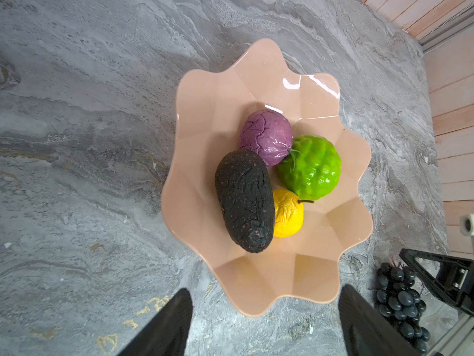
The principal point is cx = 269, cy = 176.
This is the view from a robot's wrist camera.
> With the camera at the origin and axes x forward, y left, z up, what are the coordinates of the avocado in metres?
(0.173, 0.018, -0.005)
